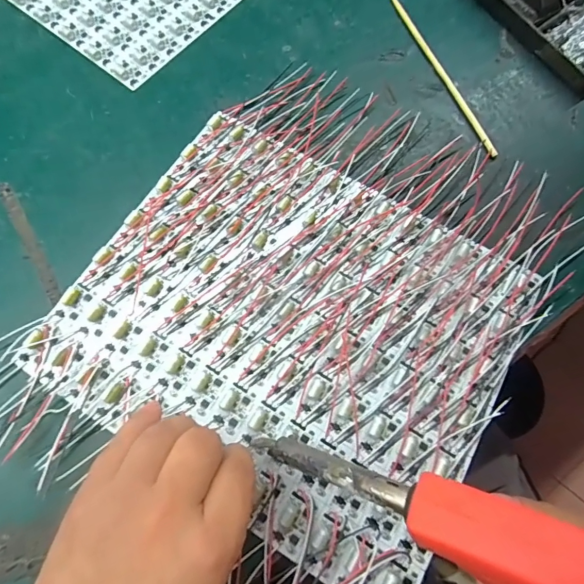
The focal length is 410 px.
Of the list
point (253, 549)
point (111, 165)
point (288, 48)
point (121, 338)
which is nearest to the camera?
point (253, 549)

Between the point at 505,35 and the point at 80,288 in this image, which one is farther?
the point at 505,35

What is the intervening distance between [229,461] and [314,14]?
39.5cm

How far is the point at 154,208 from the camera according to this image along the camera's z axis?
0.31 meters

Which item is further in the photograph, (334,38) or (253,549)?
(334,38)

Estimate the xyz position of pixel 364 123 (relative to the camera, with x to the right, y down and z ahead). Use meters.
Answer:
(0.062, -0.143, 0.336)

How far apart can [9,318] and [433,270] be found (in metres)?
0.30

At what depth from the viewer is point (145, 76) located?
358 millimetres

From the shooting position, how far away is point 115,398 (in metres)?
0.28

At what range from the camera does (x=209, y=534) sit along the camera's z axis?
7.45 inches

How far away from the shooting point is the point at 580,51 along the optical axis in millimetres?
348

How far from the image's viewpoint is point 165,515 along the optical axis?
18.6cm

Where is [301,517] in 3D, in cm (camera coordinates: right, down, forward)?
(0.6, 13.5, 26.1)

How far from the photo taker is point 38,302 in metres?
0.30

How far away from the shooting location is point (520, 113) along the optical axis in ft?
1.12

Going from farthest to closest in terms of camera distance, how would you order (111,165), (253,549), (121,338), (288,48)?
(288,48)
(111,165)
(121,338)
(253,549)

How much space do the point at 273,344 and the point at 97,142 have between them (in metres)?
0.22

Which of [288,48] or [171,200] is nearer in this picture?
[171,200]

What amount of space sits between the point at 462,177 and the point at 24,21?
0.42 m

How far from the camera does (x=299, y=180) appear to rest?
0.32 meters

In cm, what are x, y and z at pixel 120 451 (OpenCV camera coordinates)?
(-8.6, 8.0, 21.8)

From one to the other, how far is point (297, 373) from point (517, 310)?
0.537 feet

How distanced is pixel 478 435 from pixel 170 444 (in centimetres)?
19.0
